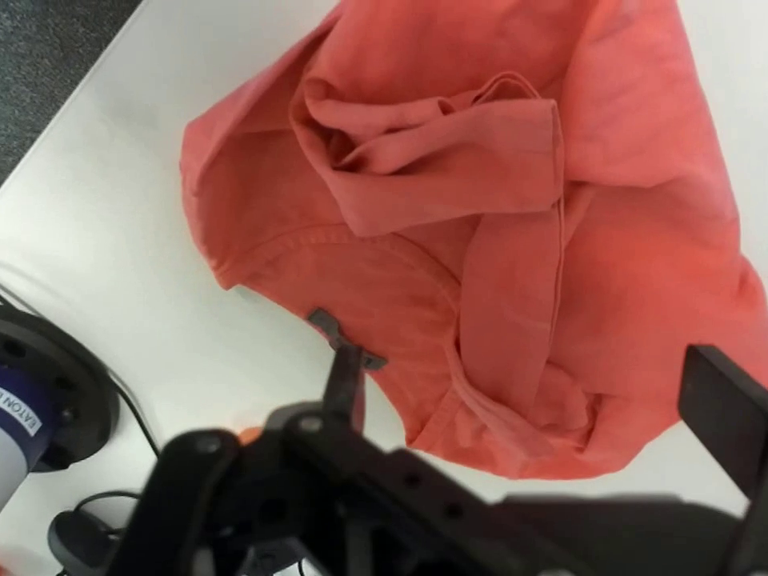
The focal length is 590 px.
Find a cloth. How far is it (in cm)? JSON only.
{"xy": [456, 181], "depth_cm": 26.9}
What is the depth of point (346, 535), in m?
0.099
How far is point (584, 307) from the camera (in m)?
0.354
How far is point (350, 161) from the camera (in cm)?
27.0
